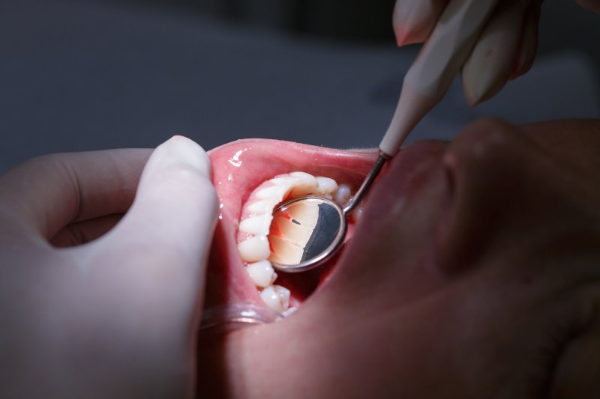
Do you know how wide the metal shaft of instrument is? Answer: About 3 millimetres, judging by the image.
